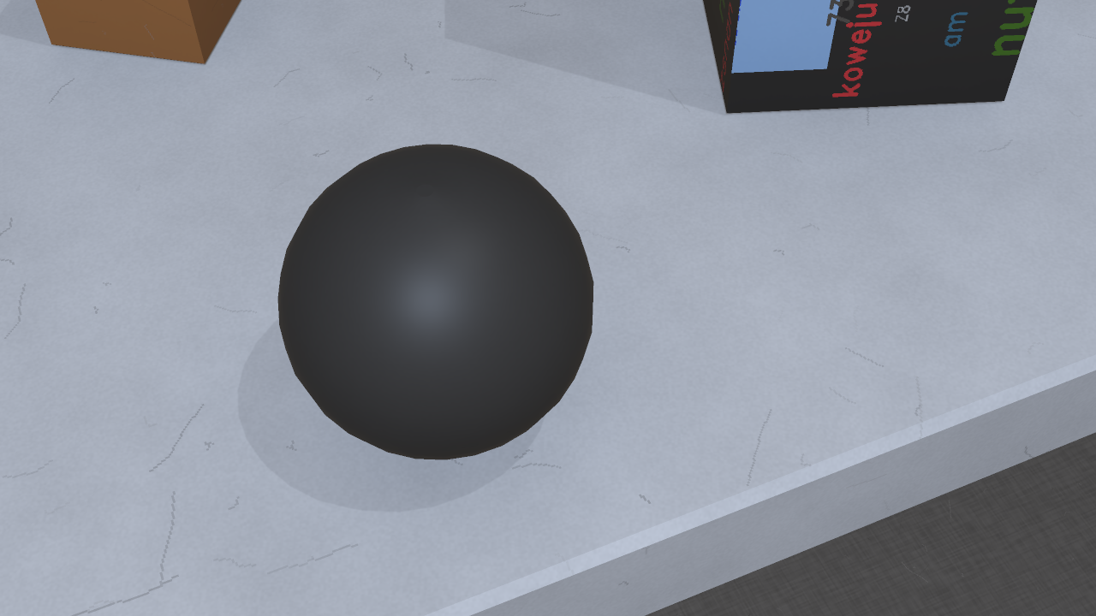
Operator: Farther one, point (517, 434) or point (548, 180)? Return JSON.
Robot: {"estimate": "point (548, 180)"}
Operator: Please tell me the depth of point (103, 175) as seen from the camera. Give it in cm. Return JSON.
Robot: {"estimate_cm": 28.5}
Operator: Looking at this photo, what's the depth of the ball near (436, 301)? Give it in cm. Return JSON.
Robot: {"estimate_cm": 19.9}
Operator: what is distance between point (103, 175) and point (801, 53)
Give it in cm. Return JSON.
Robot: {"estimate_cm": 15.0}
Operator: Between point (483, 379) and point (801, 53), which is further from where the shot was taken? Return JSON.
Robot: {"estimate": "point (801, 53)"}
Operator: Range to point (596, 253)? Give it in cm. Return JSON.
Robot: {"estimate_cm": 26.9}
